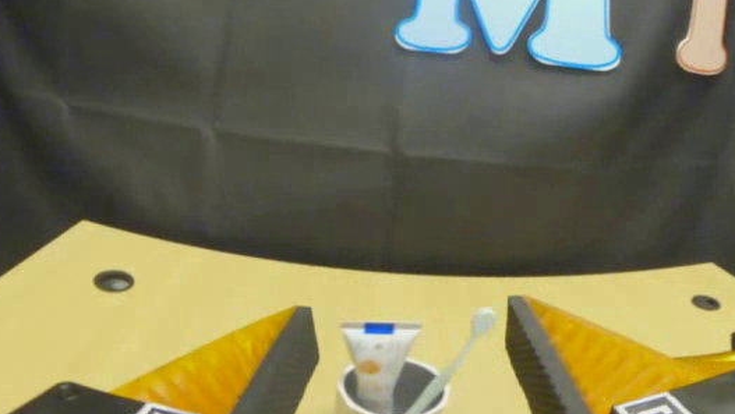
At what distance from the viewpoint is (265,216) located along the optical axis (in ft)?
2.680

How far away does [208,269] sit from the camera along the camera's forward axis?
26.92 inches

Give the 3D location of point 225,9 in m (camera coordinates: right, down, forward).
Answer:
(-0.264, -0.387, 0.693)

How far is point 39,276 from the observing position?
52.8cm

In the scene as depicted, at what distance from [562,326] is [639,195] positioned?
838 millimetres

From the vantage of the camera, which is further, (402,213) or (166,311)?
(402,213)

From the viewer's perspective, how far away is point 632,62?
0.699 m

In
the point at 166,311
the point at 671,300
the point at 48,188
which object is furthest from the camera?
the point at 48,188

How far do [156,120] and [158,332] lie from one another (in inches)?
18.09

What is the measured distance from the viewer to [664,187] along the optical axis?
793 millimetres

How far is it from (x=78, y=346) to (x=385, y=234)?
565 millimetres

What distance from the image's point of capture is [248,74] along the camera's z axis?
73.4 cm

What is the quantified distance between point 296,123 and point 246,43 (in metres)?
0.186

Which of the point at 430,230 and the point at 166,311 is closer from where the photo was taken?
the point at 166,311

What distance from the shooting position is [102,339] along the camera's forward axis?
45.7 centimetres

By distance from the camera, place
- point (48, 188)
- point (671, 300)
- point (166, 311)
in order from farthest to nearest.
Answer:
point (48, 188) → point (671, 300) → point (166, 311)

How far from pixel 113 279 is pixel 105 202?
30.4cm

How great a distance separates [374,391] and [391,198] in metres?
0.513

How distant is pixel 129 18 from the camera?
69.2 cm

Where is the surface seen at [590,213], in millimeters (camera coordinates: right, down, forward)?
(438, 33, 811)

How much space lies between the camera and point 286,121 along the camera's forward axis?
762 mm

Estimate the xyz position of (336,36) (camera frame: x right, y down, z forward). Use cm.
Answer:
(-5.6, -32.9, 71.3)

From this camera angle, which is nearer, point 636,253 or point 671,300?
point 671,300
